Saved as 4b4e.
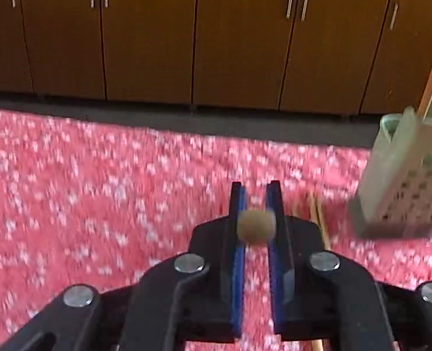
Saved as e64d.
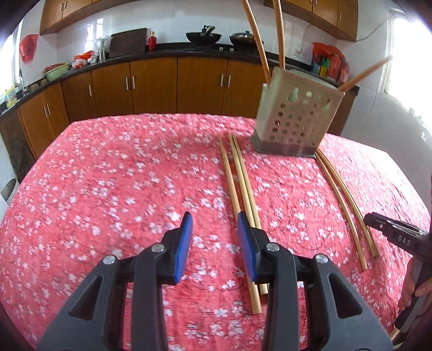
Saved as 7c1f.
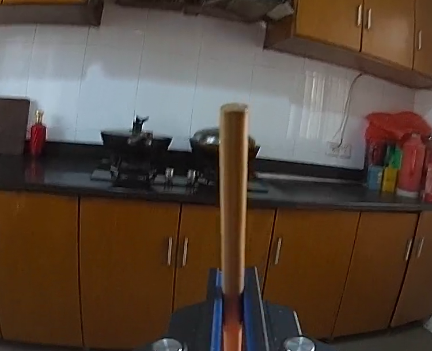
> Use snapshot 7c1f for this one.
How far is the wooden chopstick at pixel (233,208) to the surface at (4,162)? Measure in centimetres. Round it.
166 centimetres.
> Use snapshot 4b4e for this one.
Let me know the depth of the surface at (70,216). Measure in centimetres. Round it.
32 centimetres.
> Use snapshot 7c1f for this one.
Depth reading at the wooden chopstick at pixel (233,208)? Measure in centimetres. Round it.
9 centimetres.
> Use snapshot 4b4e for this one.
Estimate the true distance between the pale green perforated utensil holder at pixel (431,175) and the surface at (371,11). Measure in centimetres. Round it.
123 centimetres.
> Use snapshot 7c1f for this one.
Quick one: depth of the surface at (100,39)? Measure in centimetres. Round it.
168 centimetres.
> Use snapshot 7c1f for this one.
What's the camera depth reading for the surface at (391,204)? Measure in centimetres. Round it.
153 centimetres.
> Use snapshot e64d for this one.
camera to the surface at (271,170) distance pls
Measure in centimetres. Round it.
24 centimetres.
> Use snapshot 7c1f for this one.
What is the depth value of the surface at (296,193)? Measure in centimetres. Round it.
155 centimetres.
